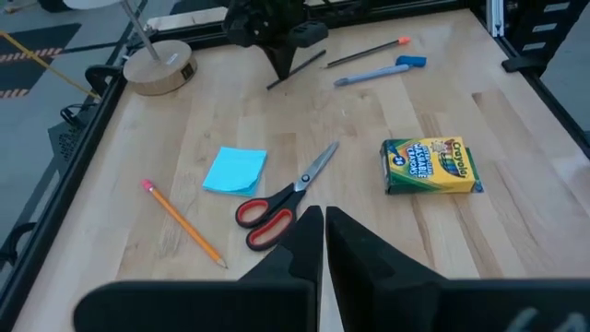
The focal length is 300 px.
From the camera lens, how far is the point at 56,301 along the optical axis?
0.360 metres

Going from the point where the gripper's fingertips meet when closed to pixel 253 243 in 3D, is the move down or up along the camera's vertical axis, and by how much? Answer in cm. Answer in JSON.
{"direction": "down", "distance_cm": 7.2}

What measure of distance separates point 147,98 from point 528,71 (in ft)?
2.210

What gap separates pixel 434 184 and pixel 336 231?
1.024 ft

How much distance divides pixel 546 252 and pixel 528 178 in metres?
0.096

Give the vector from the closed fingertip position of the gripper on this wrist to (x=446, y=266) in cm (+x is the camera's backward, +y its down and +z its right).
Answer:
(-21.4, 8.7, 15.3)

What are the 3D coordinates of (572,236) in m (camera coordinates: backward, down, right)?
(-0.323, 0.074, 0.302)

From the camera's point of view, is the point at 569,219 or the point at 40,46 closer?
the point at 569,219

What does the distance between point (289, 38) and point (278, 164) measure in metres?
0.181

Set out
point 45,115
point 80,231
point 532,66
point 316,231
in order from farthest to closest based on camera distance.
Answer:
point 45,115 → point 532,66 → point 80,231 → point 316,231

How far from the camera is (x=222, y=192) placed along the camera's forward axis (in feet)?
1.371

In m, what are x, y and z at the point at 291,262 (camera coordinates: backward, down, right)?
(-0.065, 0.021, -0.001)

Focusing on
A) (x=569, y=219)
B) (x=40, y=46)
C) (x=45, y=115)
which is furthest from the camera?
(x=40, y=46)

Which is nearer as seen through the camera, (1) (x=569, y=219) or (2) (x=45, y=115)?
(1) (x=569, y=219)

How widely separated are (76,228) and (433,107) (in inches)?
21.85

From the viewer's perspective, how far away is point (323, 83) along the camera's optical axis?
52.9 cm

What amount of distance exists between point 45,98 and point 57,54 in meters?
0.638

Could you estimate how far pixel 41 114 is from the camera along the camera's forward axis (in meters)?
2.072

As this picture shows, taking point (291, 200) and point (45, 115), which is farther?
point (45, 115)

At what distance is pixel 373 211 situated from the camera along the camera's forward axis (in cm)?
37.3

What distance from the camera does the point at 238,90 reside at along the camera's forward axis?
0.549 metres

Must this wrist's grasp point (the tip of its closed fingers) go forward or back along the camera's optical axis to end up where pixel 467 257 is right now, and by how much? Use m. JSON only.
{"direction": "forward", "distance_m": 0.216}

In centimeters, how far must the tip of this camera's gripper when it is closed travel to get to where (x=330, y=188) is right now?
29.4

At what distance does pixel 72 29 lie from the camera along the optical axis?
9.216 feet

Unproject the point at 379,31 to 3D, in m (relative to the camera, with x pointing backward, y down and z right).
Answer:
(-0.600, -0.276, 0.166)

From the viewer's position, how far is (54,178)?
167.5 centimetres

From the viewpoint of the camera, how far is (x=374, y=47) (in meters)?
0.568
